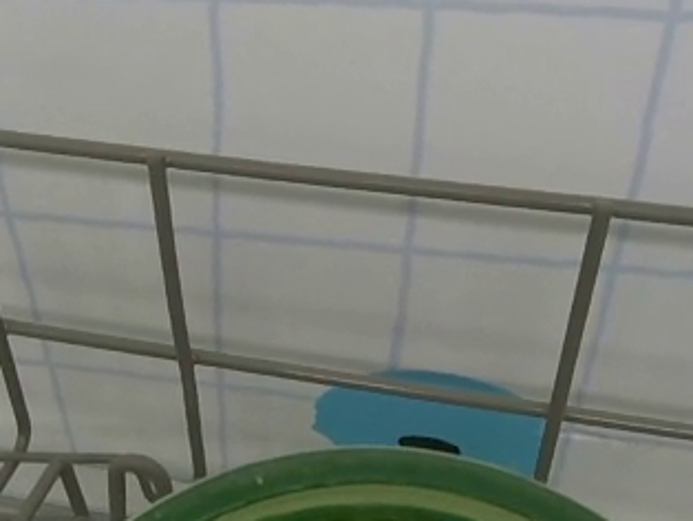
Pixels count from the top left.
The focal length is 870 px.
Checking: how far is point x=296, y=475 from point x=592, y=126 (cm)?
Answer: approximately 20.2 cm
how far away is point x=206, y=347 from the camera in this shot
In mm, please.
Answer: approximately 324 mm
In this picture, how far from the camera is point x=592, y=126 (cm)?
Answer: approximately 24.9 cm
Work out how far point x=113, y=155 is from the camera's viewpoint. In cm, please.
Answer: approximately 22.1 cm
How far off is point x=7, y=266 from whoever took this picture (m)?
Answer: approximately 0.320 m
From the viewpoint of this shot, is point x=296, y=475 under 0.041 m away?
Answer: nope
